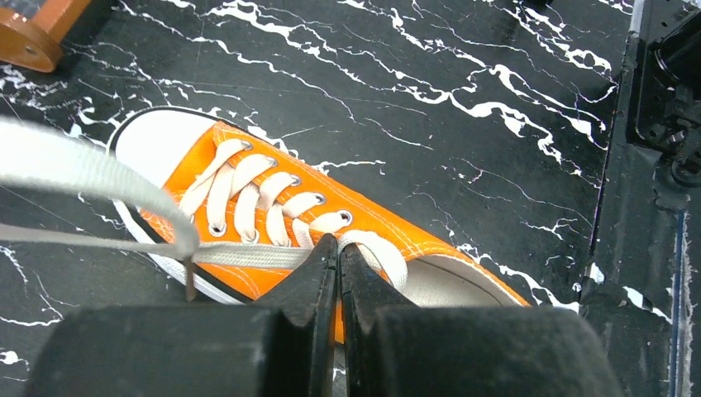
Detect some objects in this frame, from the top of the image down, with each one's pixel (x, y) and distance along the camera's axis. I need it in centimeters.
- brown wooden object: [34, 43]; 21.0 cm
- orange canvas sneaker: [233, 185]; 17.8 cm

